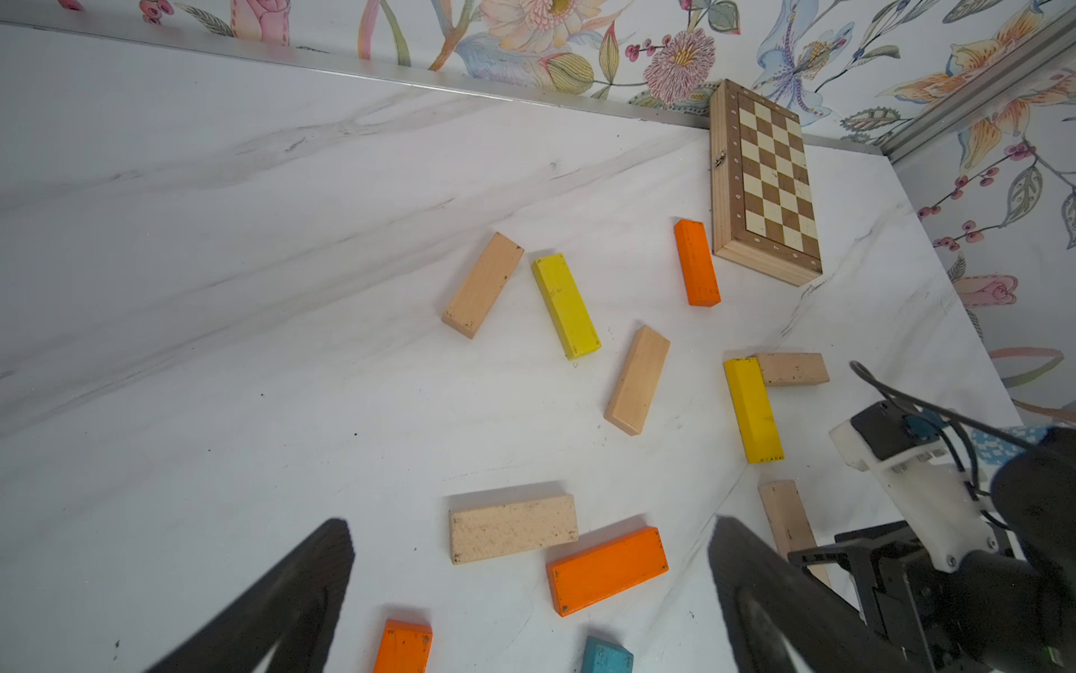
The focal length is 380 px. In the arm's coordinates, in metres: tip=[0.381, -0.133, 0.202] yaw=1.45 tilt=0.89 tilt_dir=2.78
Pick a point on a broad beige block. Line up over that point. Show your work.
Broad beige block: at (495, 531)
Going straight down, the gripper lands at: (458, 512)
Error right in the picture ≈ 0.025 m
Error up in the picture ≈ -0.010 m
Picture right, in the arm's axes = (cos(yaw), sin(yaw)) = (cos(1.45), sin(1.45)) = (0.121, 0.993)
Picture up, in the arm's axes = (-sin(yaw), cos(yaw)) = (-0.993, 0.121)
Move = error right * picture right + error up * picture up = 0.025 * (0.121, 0.993) + (-0.010) * (-0.993, 0.121) = (0.013, 0.024) m
Goal = tip + move = (0.381, -0.133) + (0.013, 0.024) = (0.394, -0.109) m
Distance to move = sqrt(0.013^2 + 0.024^2) = 0.027 m
Lined up to begin with (within 0.02 m)? 0.027 >= 0.02, so no
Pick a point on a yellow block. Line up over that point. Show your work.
Yellow block: at (555, 279)
Going straight down, the gripper lands at: (458, 512)
Error right in the picture ≈ 0.070 m
Error up in the picture ≈ 0.175 m
Picture right, in the arm's axes = (cos(yaw), sin(yaw)) = (cos(1.45), sin(1.45)) = (0.121, 0.993)
Picture up, in the arm's axes = (-sin(yaw), cos(yaw)) = (-0.993, 0.121)
Move = error right * picture right + error up * picture up = 0.070 * (0.121, 0.993) + 0.175 * (-0.993, 0.121) = (-0.165, 0.091) m
Goal = tip + move = (0.381, -0.133) + (-0.165, 0.091) = (0.216, -0.042) m
Distance to move = sqrt((-0.165)^2 + 0.091^2) = 0.188 m
Lined up to begin with (within 0.02 m)? 0.188 >= 0.02, so no
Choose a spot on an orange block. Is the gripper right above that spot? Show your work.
Orange block: at (607, 568)
Going straight down, the gripper lands at: (458, 512)
Error right in the picture ≈ 0.107 m
Error up in the picture ≈ -0.034 m
Picture right, in the arm's axes = (cos(yaw), sin(yaw)) = (cos(1.45), sin(1.45)) = (0.121, 0.993)
Picture up, in the arm's axes = (-sin(yaw), cos(yaw)) = (-0.993, 0.121)
Move = error right * picture right + error up * picture up = 0.107 * (0.121, 0.993) + (-0.034) * (-0.993, 0.121) = (0.047, 0.102) m
Goal = tip + move = (0.381, -0.133) + (0.047, 0.102) = (0.428, -0.031) m
Distance to move = sqrt(0.047^2 + 0.102^2) = 0.112 m
Lined up (within 0.02 m)? 0.112 >= 0.02, so no
